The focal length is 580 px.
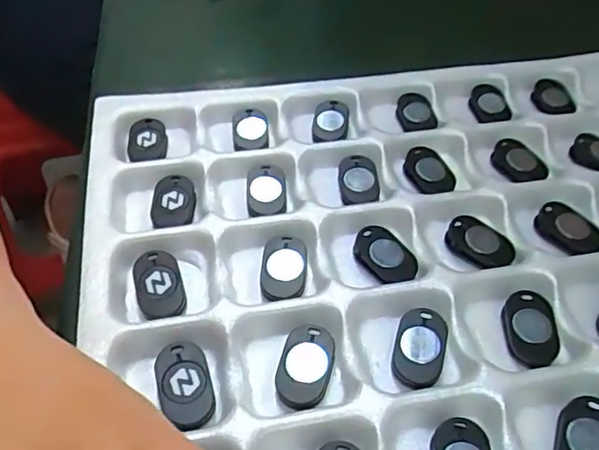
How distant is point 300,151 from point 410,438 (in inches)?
5.48

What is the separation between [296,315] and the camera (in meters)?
0.21

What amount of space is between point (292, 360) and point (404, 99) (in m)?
0.17

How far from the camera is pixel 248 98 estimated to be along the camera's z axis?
302 millimetres

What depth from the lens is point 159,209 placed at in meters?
0.25

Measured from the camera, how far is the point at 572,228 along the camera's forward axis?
0.25 metres

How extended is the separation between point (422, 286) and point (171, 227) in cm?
10.4

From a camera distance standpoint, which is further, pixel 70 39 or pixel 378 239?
pixel 70 39

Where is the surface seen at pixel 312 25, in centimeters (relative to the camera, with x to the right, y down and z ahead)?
(1.0, -15.8, 46.0)

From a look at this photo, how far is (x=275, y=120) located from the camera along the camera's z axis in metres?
0.30

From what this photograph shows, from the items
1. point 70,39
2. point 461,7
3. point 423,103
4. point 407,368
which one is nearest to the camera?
point 407,368

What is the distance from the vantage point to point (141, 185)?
264 mm

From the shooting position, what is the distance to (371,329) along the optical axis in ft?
0.71

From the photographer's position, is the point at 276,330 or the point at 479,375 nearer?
the point at 479,375

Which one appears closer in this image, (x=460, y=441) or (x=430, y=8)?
(x=460, y=441)

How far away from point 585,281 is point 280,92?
0.17 m

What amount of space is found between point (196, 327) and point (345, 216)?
80mm

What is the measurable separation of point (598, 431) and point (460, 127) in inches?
6.06

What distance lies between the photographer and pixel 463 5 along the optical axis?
0.46m

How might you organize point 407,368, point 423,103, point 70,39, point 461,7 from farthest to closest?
point 70,39 → point 461,7 → point 423,103 → point 407,368

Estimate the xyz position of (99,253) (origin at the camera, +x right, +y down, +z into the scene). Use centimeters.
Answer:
(-7.8, 1.1, 22.6)

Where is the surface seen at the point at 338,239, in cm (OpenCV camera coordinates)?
(1.7, 0.6, 24.8)

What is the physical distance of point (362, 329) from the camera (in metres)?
0.22
